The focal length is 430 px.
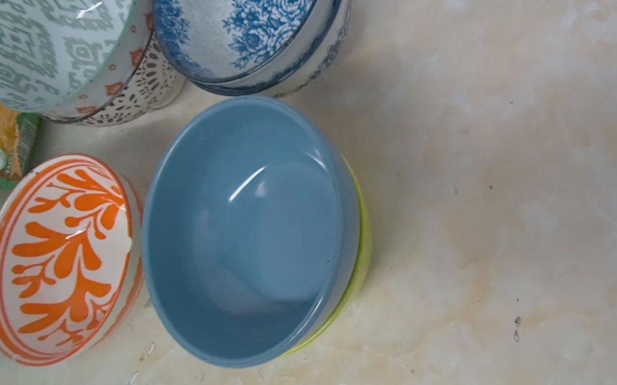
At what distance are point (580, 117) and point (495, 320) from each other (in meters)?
0.11

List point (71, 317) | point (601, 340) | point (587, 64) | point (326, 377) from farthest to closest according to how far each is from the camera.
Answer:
point (71, 317), point (326, 377), point (587, 64), point (601, 340)

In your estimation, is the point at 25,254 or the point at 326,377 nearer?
the point at 326,377

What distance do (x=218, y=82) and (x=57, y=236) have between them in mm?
162

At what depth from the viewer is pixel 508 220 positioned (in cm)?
21.3

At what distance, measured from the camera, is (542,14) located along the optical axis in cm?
22.1

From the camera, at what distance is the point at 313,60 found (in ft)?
0.82

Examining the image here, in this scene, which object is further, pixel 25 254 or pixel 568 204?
pixel 25 254

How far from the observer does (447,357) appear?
0.718 ft

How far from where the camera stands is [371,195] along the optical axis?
255 mm

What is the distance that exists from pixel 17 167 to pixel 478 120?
339mm

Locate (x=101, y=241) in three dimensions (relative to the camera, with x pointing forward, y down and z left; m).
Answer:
(0.338, 0.030, 0.134)

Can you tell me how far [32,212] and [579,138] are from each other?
1.117 feet

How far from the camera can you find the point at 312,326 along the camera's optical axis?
7.37 inches

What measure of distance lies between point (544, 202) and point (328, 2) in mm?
155

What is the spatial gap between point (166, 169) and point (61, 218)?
0.434 ft

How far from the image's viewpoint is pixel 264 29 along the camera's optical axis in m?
0.29

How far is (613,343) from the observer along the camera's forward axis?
18.0 cm

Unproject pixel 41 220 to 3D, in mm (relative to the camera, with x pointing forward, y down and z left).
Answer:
(332, 16, 166)

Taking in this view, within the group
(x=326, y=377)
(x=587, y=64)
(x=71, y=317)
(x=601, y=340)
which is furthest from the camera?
(x=71, y=317)

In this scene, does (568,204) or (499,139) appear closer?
(568,204)

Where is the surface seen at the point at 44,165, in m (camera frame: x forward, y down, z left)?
(0.314, -0.017, 0.156)

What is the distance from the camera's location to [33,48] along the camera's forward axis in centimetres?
32.5
